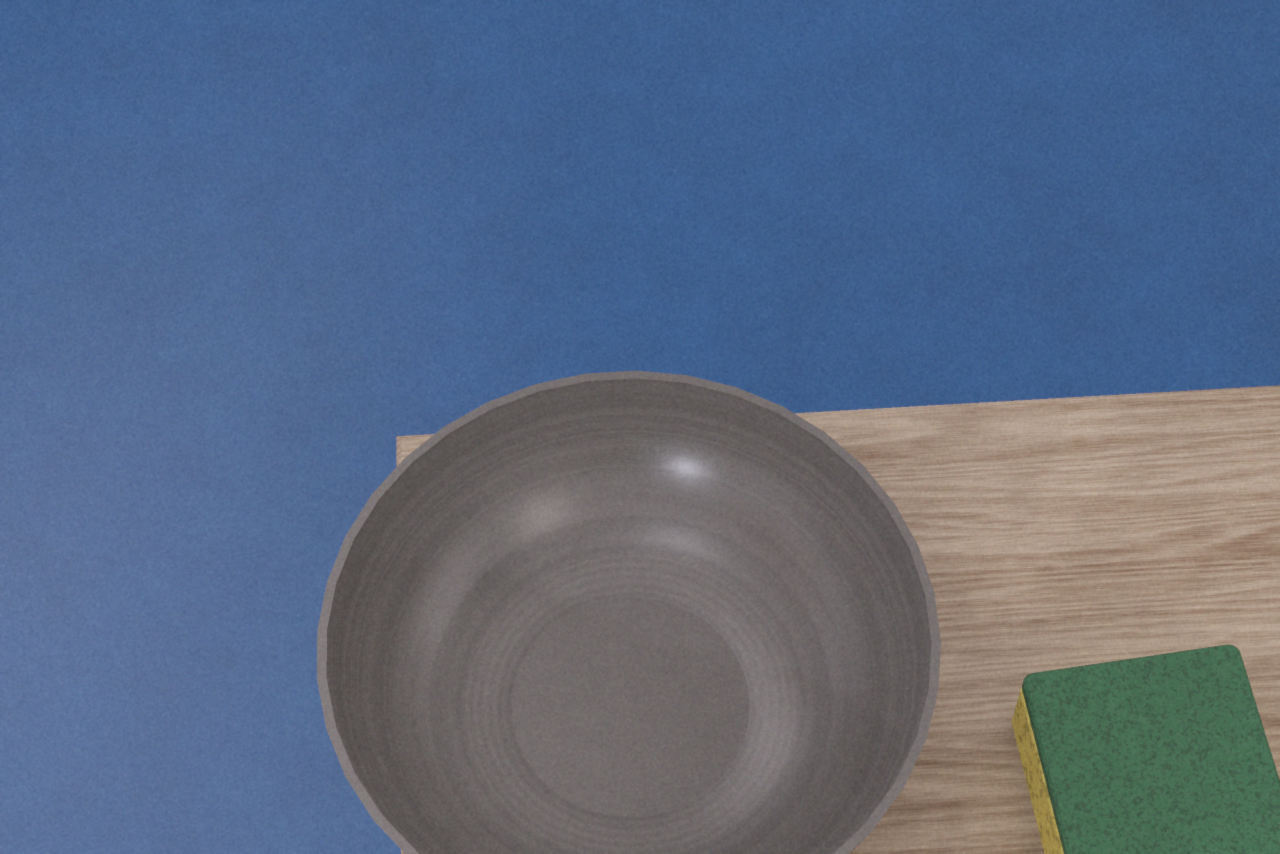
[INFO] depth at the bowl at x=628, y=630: 0.81 m.
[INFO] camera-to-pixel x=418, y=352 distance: 1.74 m.
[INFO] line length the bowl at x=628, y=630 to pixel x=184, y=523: 0.92 m.
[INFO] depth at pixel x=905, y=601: 0.77 m.
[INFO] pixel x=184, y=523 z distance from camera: 1.67 m.
